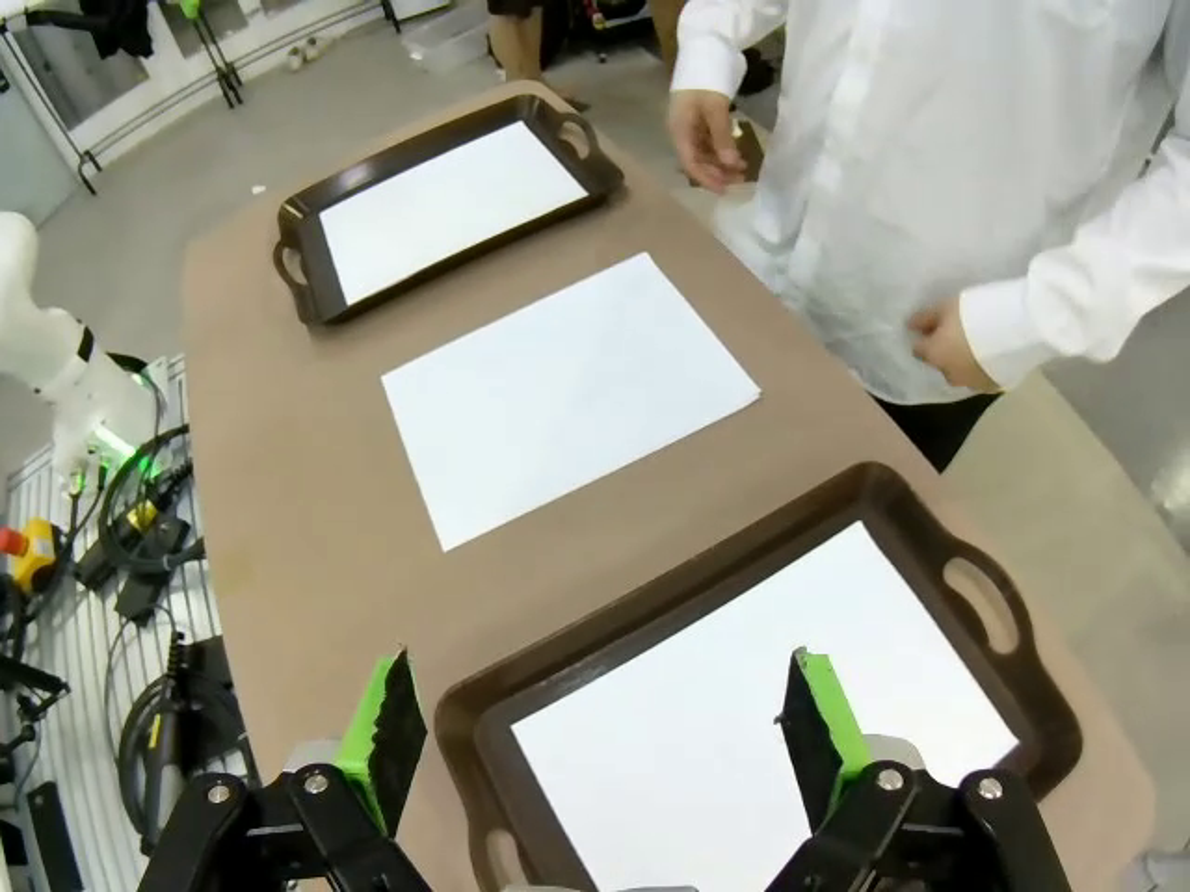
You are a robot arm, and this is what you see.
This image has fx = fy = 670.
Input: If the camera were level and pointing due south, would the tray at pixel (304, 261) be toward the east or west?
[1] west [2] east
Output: [2]
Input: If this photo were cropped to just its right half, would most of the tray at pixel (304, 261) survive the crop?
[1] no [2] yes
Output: [1]
